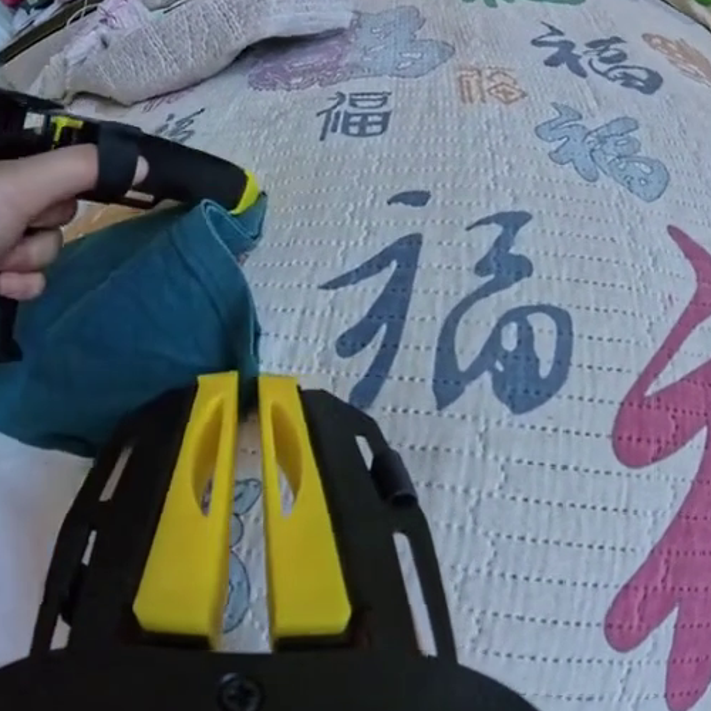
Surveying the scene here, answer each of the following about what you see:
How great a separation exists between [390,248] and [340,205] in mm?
40

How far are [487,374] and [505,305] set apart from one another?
0.106 ft

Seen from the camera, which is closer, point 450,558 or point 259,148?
point 450,558

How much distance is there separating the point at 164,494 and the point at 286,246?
0.486ft

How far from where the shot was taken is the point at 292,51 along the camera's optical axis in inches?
11.74

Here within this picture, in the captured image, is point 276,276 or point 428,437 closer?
point 428,437

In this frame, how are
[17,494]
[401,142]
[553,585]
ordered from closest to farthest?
1. [553,585]
2. [17,494]
3. [401,142]

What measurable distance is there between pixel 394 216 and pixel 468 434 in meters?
0.108

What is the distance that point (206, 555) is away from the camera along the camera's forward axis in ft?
0.201

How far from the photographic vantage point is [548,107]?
219mm

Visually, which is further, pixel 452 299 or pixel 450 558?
pixel 452 299

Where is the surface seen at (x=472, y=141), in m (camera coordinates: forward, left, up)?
(0.210, -0.071, 0.119)

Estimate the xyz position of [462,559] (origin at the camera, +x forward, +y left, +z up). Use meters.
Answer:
(0.125, -0.039, -0.067)

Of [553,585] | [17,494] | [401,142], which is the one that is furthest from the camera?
[401,142]

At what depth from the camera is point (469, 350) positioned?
0.158 meters

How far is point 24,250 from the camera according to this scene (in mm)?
117

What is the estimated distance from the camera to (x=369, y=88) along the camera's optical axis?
9.76 inches

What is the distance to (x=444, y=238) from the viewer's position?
183 mm

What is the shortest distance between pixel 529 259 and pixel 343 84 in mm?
189

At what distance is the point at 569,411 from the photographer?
0.468ft

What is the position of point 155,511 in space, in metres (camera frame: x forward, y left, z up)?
(0.066, 0.038, -0.030)

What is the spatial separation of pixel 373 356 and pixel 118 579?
0.125m

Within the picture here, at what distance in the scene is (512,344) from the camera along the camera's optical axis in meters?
0.156
